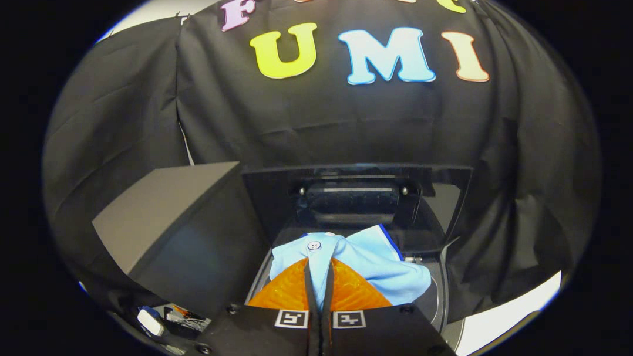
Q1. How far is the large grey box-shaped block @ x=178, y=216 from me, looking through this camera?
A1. 21.0 cm.

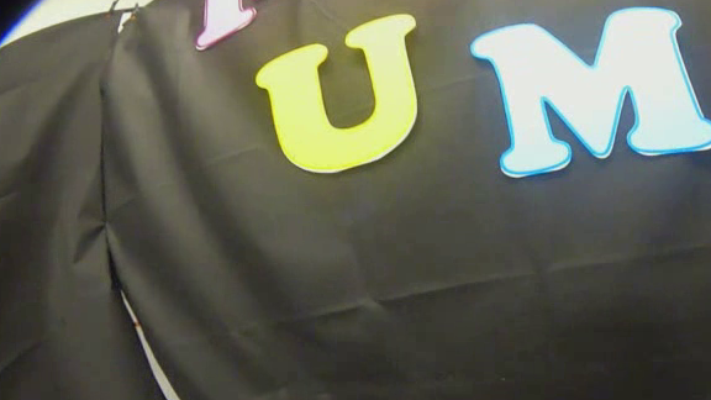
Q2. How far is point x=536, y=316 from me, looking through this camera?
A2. 58.1 cm.

